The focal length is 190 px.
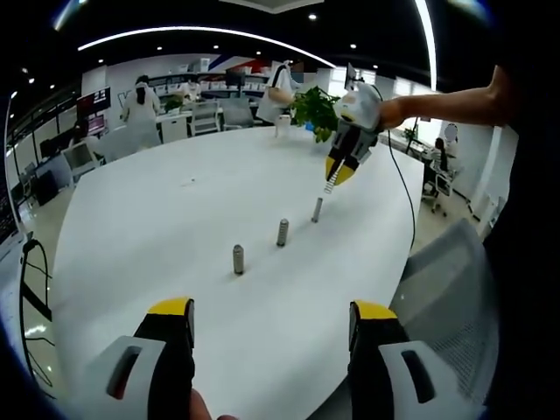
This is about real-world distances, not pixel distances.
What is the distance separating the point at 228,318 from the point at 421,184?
1077 mm

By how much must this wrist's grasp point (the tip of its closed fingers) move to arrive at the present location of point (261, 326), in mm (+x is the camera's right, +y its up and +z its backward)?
(-23, -86, -101)

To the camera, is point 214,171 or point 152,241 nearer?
point 152,241

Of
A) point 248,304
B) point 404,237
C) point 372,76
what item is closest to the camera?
point 248,304

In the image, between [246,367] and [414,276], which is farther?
[414,276]

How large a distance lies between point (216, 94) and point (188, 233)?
5987 millimetres

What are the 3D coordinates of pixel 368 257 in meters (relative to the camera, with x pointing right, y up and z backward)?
(0.187, -0.079, -0.333)

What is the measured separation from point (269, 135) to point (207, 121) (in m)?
2.18

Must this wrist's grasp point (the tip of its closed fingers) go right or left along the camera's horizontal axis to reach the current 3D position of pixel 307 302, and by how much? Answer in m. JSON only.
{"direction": "right", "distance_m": 0.044}

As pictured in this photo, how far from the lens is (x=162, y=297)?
0.23 meters

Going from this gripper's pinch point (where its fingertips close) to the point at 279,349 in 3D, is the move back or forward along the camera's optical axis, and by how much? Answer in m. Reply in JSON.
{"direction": "forward", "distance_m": 0.077}

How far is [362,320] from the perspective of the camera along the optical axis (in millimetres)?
82

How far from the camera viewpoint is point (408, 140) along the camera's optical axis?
9.406ft

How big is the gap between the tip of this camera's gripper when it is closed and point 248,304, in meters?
0.15

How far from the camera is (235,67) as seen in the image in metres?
4.47

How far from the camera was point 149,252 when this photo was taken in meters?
0.29

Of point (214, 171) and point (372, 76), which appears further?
point (372, 76)

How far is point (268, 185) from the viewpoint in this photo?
530 millimetres

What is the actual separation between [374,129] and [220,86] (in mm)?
6097

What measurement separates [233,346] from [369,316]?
0.601 ft

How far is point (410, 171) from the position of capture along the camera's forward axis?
94.8 cm

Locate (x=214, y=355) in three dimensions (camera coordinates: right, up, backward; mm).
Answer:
(-75, -170, -174)

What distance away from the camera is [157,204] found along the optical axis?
1.347 feet

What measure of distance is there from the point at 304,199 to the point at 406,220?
1.074ft

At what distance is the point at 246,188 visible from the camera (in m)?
0.50

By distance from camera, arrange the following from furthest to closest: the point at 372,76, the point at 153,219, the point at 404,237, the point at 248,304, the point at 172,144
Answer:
the point at 372,76
the point at 172,144
the point at 404,237
the point at 153,219
the point at 248,304

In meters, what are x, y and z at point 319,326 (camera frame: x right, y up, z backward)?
(0.061, -0.150, -0.220)
